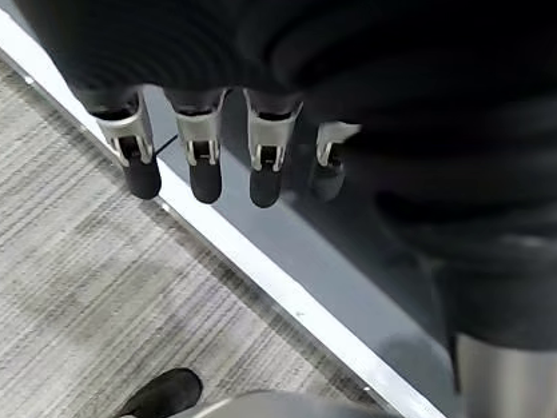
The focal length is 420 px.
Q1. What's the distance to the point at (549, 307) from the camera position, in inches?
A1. About 2.9 inches from the camera.

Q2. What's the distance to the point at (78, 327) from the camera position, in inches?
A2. About 22.3 inches from the camera.

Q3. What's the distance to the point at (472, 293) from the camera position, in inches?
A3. About 3.1 inches from the camera.

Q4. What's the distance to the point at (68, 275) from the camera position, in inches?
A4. About 23.3 inches from the camera.

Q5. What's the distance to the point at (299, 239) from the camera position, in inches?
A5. About 20.9 inches from the camera.

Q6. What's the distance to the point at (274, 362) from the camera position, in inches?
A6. About 23.9 inches from the camera.

